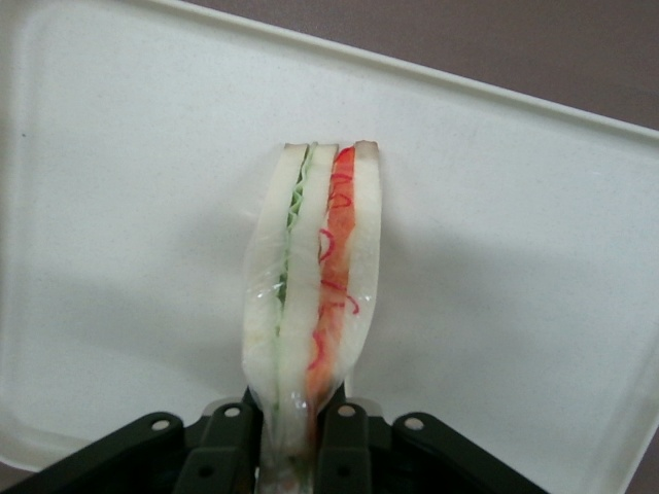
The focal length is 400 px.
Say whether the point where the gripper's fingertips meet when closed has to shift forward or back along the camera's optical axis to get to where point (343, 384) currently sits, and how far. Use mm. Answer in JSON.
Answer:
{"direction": "back", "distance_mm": 29}

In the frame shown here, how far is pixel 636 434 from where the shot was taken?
0.771 ft

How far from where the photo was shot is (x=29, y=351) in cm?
23.0

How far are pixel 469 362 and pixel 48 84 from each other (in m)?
0.265

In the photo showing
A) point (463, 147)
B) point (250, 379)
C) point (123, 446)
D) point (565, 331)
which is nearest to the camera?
point (123, 446)

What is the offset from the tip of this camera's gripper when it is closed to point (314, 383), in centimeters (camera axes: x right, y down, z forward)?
(0.7, -1.3, -4.3)

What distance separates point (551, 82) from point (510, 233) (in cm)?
7.6

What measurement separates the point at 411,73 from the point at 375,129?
0.102 ft

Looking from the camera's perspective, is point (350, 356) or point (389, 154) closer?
point (350, 356)

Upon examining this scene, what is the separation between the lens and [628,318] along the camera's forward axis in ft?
0.718

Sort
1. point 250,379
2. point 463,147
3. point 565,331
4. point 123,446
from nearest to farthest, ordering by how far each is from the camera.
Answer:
point 123,446 < point 250,379 < point 463,147 < point 565,331

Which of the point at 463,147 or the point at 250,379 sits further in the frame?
the point at 463,147

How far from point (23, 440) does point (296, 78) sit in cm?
26.6

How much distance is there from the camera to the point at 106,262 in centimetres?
21.7

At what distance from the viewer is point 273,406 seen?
120mm

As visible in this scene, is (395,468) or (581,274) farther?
(581,274)

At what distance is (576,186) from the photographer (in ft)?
0.669

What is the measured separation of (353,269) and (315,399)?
48 mm

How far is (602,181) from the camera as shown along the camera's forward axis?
8.00 inches

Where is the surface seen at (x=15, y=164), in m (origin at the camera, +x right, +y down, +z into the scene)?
(-0.164, -0.046, 0.206)

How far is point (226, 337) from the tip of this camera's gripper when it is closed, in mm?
79

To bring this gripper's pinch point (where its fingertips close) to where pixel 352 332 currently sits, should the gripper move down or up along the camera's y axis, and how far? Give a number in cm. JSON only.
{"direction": "up", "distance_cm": 2.5}

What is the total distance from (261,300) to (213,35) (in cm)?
13.6

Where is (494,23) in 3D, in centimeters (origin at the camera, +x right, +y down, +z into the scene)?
(7.7, -10.9, 18.8)

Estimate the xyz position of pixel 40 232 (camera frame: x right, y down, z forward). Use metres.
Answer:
(-0.157, -0.011, 0.214)

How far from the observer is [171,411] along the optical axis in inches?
9.35

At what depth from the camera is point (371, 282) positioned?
14.5 cm
